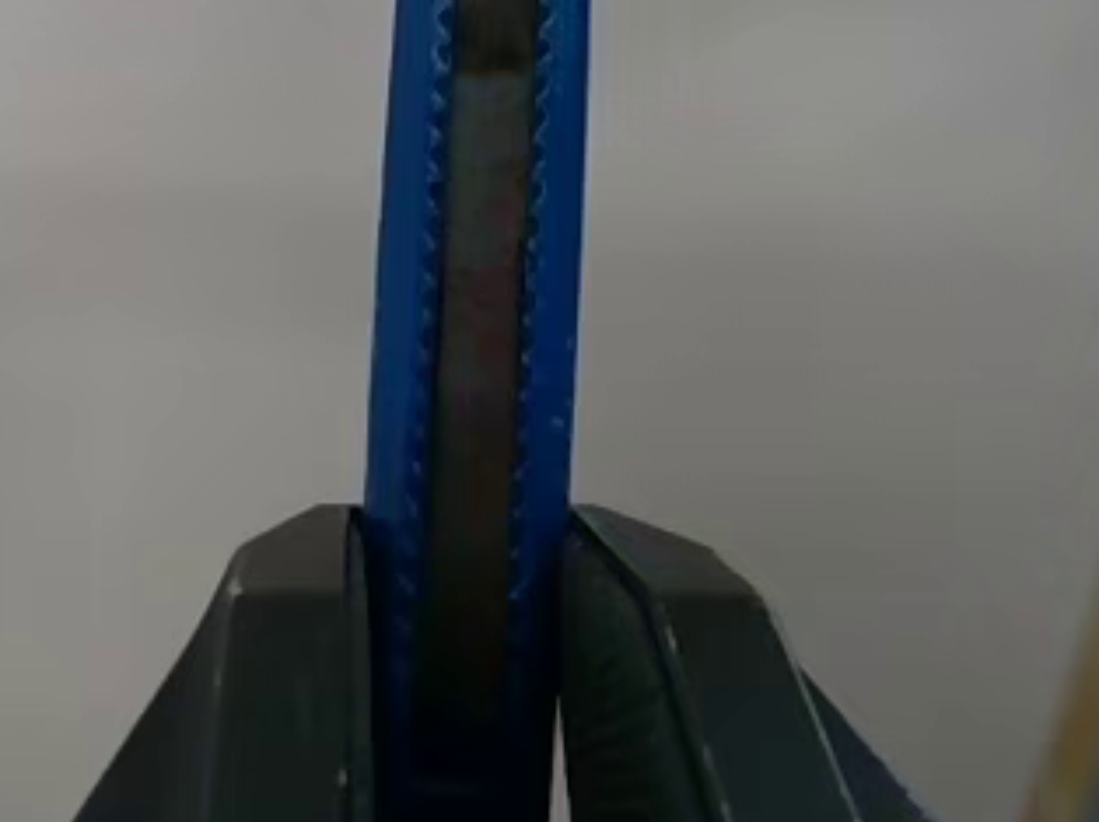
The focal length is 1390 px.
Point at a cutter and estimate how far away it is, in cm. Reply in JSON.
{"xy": [481, 327], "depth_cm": 9.2}
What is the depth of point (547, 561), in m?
0.09
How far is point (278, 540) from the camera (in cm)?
8.6
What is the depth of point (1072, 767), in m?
0.15
